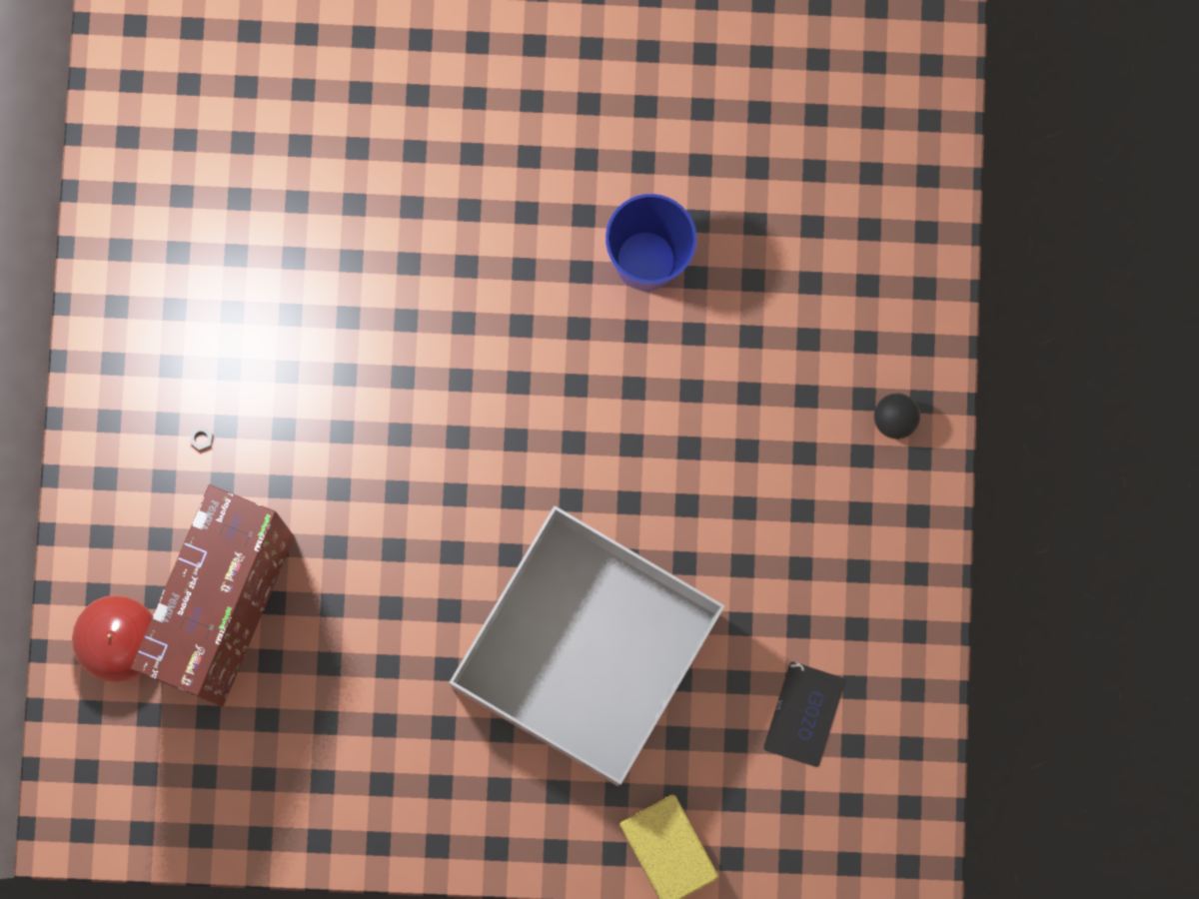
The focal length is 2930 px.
Does the gap between the lens and the cup at (649, 241) exceed 5.9 feet?
Yes.
How far does the ball at (896, 416) lie from the point of view of this shot, in feet? Digits only.
8.8
Range to the sponge at (668, 850), in feet? Digits only.
8.7
